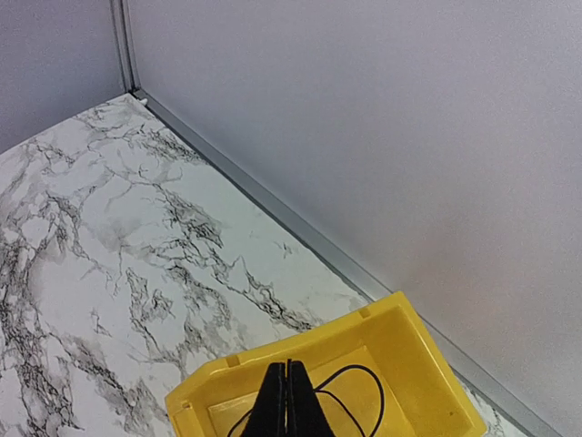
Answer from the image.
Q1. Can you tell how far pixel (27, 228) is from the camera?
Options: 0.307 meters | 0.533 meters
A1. 0.307 meters

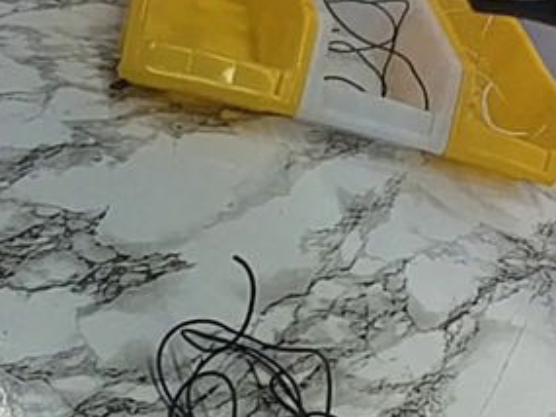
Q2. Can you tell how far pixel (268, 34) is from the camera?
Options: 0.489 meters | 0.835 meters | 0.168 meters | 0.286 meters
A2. 0.489 meters

